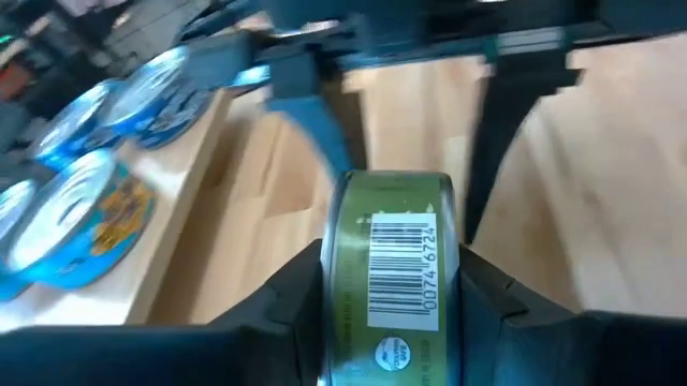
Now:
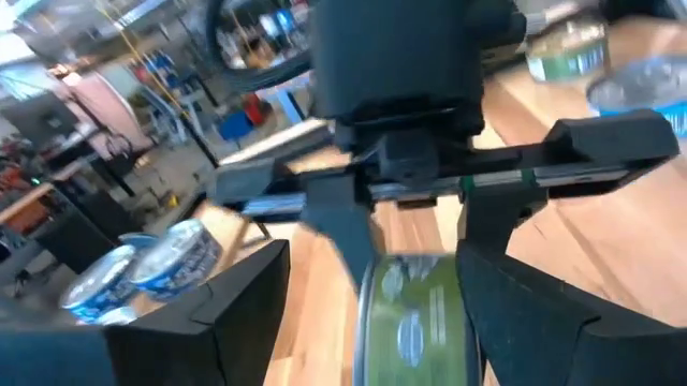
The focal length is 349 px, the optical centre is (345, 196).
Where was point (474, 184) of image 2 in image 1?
moved
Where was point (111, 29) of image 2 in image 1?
out of view
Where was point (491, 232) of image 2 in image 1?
moved
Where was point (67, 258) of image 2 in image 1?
hidden
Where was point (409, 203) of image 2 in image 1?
moved
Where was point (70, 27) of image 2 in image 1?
out of view
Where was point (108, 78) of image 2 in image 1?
out of view
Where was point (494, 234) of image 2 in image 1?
moved
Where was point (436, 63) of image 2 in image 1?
moved
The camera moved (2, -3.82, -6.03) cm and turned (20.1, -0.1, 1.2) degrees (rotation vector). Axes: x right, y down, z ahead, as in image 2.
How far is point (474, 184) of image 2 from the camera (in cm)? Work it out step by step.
In image 1: it moved, so can't triangulate
Depth by eye ≈ 13.9 cm
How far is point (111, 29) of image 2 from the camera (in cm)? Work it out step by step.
In image 1: out of view, so can't triangulate
Depth by eye ≈ 361.5 cm
